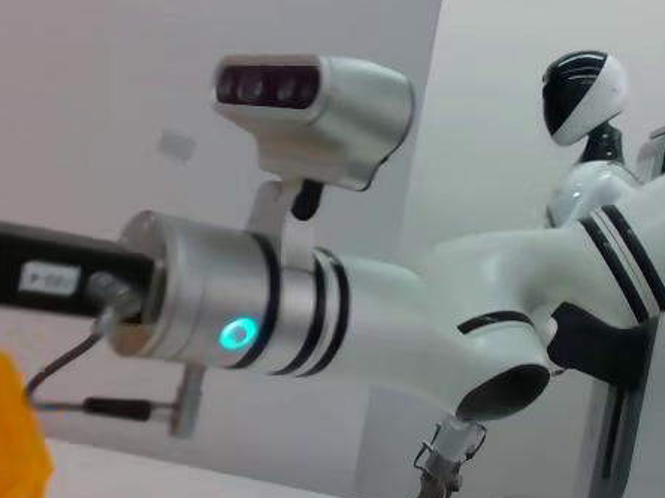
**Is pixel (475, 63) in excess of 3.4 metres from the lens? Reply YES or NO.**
NO

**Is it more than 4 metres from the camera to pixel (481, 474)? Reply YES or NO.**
NO

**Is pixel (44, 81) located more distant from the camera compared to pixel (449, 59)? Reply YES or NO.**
NO

